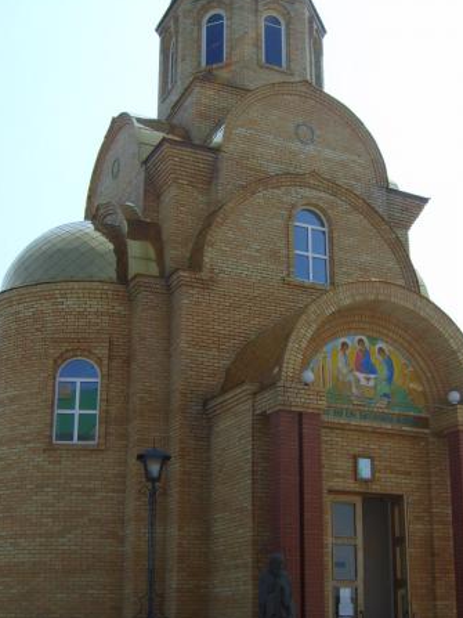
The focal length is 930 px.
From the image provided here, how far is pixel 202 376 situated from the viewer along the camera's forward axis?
13.9 meters

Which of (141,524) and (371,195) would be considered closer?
(141,524)

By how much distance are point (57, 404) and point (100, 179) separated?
19.8 ft

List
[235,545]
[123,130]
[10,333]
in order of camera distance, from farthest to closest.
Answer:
[123,130], [10,333], [235,545]

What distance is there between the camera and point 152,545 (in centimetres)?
1135

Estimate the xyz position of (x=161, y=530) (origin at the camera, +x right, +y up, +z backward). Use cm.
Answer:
(-104, -326, -1370)

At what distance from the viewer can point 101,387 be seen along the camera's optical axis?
14.4 m

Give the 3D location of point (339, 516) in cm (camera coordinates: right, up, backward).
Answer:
(159, -306, -1371)

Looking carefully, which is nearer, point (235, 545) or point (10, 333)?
point (235, 545)

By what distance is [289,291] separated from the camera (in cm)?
1523

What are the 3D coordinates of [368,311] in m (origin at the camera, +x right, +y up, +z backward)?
(2.09, -0.04, -14.22)

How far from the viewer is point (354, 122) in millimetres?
17419

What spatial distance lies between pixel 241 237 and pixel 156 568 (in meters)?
5.32

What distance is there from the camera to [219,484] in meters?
13.4

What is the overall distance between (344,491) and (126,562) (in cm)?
336

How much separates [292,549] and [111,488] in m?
3.40

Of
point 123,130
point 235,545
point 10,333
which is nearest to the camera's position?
point 235,545

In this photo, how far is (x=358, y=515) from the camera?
13808mm

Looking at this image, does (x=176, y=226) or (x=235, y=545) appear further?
(x=176, y=226)

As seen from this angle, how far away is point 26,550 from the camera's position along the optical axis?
539 inches

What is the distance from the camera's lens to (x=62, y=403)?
47.2 feet

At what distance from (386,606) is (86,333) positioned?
245 inches

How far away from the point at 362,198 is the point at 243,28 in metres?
4.58
